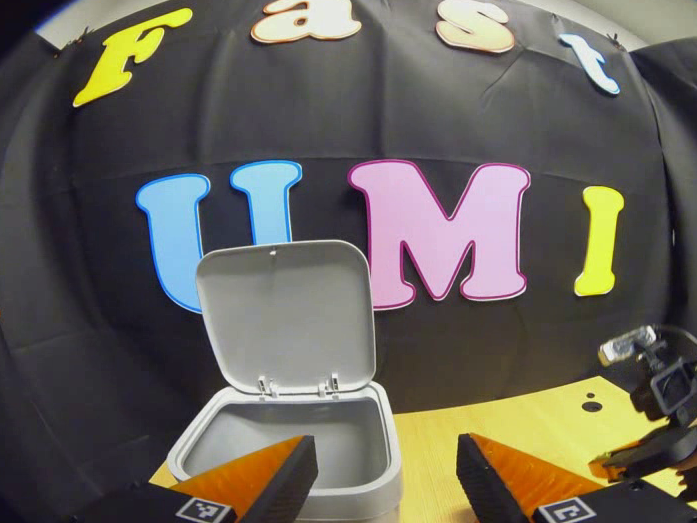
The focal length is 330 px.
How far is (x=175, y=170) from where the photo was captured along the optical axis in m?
0.539

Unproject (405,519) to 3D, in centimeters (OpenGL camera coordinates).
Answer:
(7.4, -46.6, -34.5)

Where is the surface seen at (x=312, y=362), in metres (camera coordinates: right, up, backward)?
(-0.045, -0.133, -0.356)

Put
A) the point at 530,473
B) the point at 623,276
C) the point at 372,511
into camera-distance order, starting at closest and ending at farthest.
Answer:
the point at 530,473, the point at 372,511, the point at 623,276

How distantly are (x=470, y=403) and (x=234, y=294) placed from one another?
0.659 metres

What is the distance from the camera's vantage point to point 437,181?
0.558m

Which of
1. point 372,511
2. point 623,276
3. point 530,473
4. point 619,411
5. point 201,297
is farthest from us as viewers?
point 623,276

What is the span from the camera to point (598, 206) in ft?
1.852

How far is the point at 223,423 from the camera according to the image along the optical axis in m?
0.319

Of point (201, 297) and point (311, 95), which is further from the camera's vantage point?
point (311, 95)

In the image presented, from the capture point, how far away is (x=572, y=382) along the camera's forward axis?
67.8 centimetres

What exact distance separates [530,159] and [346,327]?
0.529m

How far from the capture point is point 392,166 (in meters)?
0.549

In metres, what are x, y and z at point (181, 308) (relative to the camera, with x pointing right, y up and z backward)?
(-0.353, -0.101, -0.599)

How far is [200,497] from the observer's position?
0.072 metres

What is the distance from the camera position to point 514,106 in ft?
1.710

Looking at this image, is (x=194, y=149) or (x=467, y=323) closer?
(x=194, y=149)

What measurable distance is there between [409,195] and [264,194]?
0.857ft

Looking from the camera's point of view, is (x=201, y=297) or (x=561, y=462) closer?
(x=201, y=297)

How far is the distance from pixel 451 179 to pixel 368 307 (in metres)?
0.356

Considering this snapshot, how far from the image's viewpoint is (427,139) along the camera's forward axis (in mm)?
542

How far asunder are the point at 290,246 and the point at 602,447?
0.740 meters

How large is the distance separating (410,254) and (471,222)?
13.7 centimetres
